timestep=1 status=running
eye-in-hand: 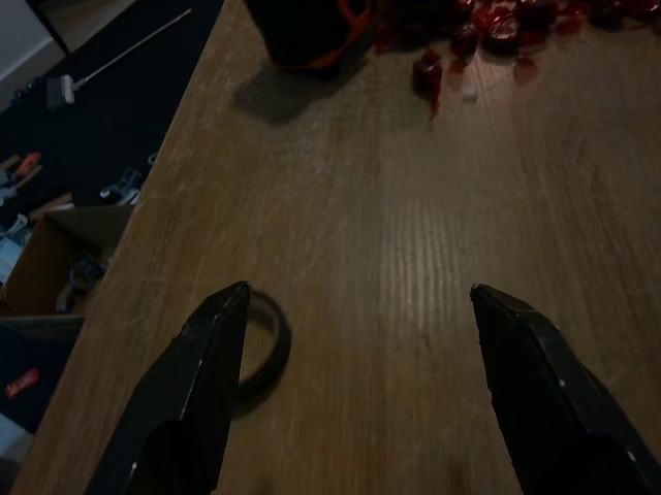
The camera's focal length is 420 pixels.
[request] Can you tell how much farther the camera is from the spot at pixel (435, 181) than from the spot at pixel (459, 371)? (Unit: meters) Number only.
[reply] 0.054
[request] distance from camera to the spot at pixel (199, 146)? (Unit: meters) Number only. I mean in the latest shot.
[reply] 0.260
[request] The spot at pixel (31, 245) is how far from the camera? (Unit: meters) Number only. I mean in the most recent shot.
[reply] 0.953
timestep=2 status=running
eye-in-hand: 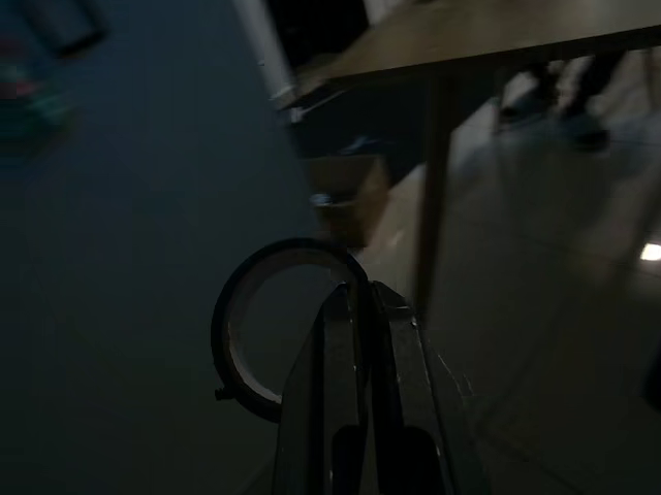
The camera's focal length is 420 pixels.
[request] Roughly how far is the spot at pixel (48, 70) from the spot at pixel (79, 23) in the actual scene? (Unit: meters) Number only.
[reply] 0.054
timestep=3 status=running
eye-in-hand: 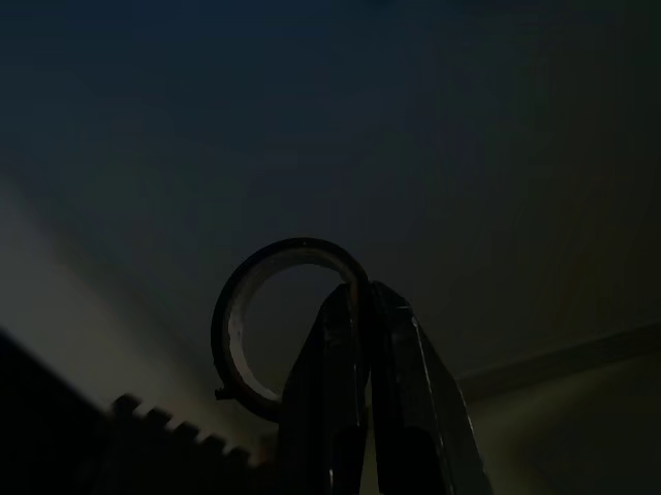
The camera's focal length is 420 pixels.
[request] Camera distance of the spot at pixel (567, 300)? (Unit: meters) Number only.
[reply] 0.775
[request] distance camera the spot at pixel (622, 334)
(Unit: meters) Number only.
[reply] 0.824
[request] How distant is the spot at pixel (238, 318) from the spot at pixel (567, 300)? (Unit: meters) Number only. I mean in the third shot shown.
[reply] 0.809
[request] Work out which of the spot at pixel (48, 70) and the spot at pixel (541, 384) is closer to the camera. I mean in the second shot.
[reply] spot at pixel (48, 70)
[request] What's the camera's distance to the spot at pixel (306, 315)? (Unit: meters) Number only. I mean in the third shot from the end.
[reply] 0.184
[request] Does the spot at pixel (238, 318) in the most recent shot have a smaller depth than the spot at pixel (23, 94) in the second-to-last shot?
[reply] Yes
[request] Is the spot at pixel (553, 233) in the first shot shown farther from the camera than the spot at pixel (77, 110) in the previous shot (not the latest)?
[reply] No
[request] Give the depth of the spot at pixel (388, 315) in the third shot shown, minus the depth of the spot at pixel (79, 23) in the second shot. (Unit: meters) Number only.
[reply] -0.313
